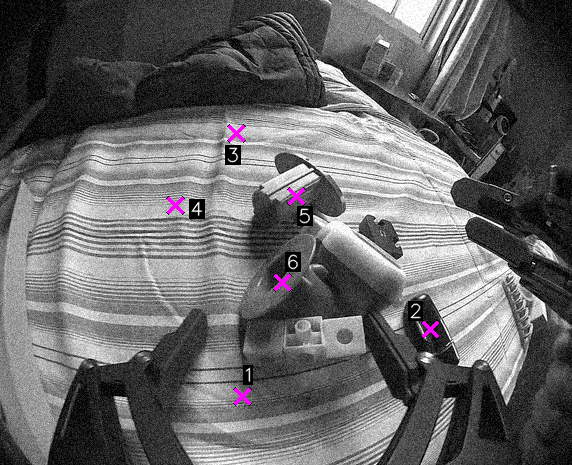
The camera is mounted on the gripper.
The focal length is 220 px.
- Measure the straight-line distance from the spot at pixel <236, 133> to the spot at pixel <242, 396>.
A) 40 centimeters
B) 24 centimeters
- B
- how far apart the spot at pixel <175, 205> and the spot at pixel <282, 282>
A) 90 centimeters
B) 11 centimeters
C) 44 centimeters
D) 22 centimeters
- B
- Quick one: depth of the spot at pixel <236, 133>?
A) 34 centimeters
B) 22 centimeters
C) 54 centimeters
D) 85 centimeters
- B
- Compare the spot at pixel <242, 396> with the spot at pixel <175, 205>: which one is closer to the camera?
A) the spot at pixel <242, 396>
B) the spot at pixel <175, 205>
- A
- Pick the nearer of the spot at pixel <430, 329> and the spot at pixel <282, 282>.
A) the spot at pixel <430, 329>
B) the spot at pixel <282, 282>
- B
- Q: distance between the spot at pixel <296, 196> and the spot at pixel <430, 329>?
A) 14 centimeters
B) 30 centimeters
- A
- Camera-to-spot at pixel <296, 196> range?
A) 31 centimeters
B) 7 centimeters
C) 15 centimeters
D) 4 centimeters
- C
